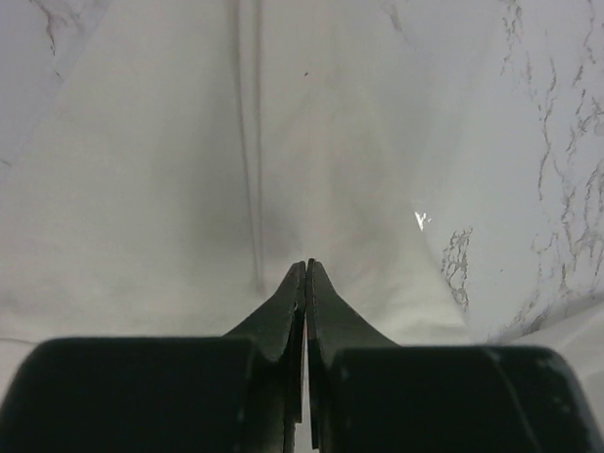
Which one is less deep in the scene, point <22, 62> or point <308, 158>? Return JSON.

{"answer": "point <22, 62>"}

what depth is point <246, 315> at
(in inches) Return JSON.

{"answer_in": 7}

How far does the camera sit from point <388, 213> in inches? Return JSON.

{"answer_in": 7}

How far is point <49, 139> from where the picture was taken in inches? Return JSON.

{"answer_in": 5}

I want to know how far point <307, 157> is from the camera. (in inches) Return JSON.

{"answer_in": 6}

Find the real distance, not the image one, between point <246, 315> and point <475, 15>. (in inches) Return JSON.

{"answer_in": 6}

